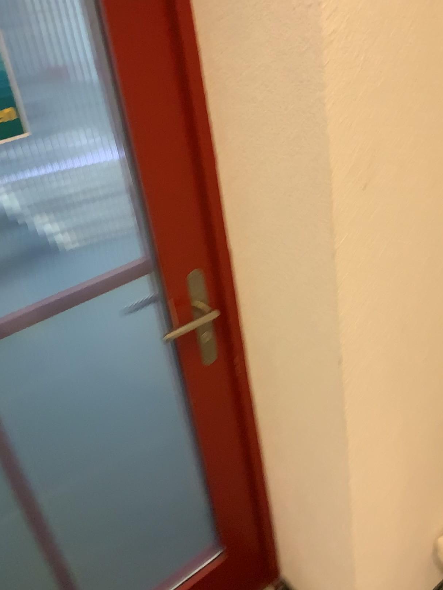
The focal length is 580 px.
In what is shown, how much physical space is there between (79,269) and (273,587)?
105 cm

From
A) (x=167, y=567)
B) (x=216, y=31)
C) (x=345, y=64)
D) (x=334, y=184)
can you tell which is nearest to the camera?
(x=345, y=64)

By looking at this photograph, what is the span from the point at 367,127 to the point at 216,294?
0.50m

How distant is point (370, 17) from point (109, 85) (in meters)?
0.44

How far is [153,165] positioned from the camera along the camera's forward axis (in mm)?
1015

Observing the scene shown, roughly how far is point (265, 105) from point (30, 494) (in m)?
0.86

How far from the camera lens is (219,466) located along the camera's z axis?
1.42 m

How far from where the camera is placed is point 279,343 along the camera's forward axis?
1130 mm

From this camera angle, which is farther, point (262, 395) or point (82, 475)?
point (262, 395)

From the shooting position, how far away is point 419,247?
3.34 feet

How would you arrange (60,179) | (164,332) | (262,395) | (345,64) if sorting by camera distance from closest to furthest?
(345,64)
(164,332)
(262,395)
(60,179)

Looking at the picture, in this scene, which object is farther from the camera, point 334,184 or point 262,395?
point 262,395

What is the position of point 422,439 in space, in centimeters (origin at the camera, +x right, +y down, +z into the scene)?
(44, 31, 128)

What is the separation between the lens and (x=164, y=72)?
0.97m

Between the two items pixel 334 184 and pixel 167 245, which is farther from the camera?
pixel 167 245

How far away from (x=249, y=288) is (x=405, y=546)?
77 cm

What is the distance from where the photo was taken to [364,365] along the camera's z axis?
3.40ft

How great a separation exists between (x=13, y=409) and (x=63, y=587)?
46cm

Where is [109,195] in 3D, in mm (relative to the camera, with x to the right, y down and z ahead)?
(-411, -366, 2133)

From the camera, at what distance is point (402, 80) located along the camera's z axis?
84 centimetres

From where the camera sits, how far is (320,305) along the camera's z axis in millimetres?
954

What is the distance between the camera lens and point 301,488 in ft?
4.34

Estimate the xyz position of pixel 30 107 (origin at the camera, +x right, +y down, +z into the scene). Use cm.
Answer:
(-30, -29, 91)
